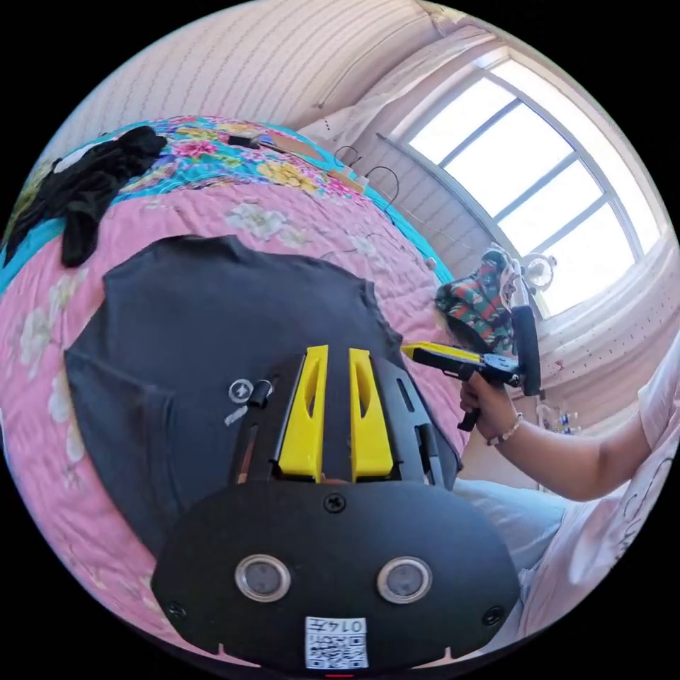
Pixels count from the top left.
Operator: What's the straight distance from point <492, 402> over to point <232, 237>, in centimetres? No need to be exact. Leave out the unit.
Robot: 46
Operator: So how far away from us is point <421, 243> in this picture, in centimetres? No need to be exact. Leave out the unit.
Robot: 91
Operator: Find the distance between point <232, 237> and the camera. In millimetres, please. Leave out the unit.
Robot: 275
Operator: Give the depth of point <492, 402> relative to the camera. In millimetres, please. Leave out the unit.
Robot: 212
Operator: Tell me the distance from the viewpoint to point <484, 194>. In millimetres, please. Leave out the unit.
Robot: 1159
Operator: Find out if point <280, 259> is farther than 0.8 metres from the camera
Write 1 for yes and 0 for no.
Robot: 0
